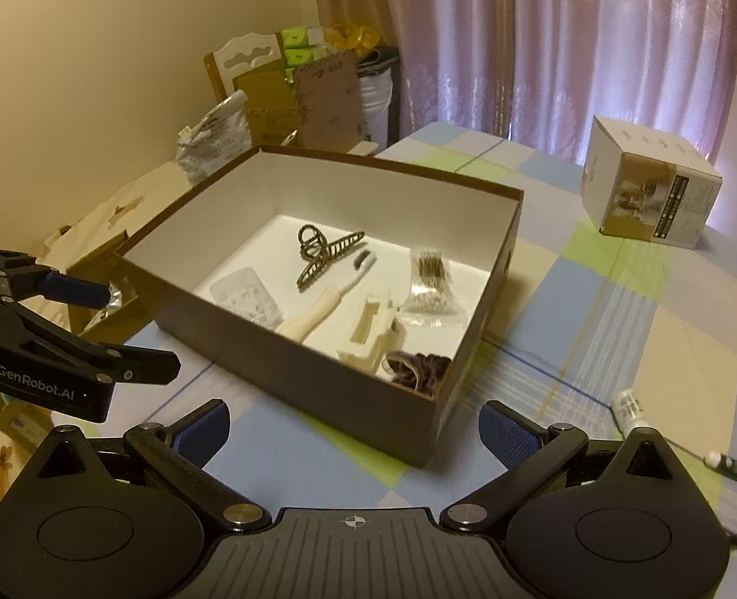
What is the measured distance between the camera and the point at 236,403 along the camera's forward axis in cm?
33.8

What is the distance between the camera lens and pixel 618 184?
40.7 cm

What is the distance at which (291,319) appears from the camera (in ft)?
1.31

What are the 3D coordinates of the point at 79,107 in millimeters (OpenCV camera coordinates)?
(-1132, -779, 1051)

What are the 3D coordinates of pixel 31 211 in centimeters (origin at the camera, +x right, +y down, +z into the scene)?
(-135.4, -37.5, 107.0)

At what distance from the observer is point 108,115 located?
46.17 inches

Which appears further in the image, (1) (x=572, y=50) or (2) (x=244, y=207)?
(1) (x=572, y=50)

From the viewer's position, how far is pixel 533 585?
0.04 metres

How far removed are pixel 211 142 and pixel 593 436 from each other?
1.21 metres

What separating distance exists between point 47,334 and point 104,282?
976mm

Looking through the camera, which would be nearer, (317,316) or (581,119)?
(317,316)

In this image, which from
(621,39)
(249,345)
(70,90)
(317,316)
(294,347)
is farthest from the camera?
(70,90)

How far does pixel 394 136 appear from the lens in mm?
1788

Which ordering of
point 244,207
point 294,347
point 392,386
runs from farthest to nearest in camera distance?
point 244,207 > point 294,347 > point 392,386

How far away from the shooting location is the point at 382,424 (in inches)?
9.99

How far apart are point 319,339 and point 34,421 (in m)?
0.66

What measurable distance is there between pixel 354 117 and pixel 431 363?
132.3 cm

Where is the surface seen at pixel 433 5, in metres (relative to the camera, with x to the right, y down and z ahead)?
(0.280, -1.209, 1.221)

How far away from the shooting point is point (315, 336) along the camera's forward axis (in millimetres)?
388

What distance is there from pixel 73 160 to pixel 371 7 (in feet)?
4.85

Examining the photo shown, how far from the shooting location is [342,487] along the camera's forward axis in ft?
0.92

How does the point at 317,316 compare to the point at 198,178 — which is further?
the point at 198,178

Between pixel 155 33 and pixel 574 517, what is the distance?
182.8cm
